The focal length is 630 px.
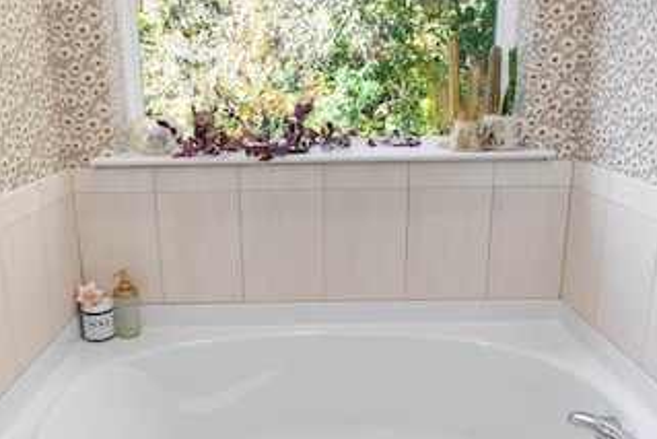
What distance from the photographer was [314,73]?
1.97m

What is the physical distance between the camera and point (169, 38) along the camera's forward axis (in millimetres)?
1933

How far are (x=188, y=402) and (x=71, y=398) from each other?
41cm

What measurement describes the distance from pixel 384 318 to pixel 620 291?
66cm

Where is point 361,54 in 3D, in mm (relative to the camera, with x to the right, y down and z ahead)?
(96, -506, 1961)

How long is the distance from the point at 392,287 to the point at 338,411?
412mm

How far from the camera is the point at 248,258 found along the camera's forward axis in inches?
73.3

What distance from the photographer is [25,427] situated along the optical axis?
1347 millimetres

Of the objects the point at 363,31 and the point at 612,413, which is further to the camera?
the point at 363,31

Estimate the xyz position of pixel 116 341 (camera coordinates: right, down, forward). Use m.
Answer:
(-0.63, 0.36, 1.81)

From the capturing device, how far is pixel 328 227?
1847 millimetres

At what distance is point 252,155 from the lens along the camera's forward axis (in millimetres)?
1786

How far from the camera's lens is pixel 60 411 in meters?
1.42

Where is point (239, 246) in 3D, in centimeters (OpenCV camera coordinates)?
(-27, 8, 185)

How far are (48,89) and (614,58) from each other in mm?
1478

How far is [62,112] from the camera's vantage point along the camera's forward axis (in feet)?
5.78

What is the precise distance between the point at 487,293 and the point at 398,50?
789 millimetres

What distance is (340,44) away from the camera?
1954 millimetres

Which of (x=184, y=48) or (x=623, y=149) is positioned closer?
(x=623, y=149)

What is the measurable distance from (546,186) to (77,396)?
4.56ft

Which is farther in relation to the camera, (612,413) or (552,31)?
(552,31)
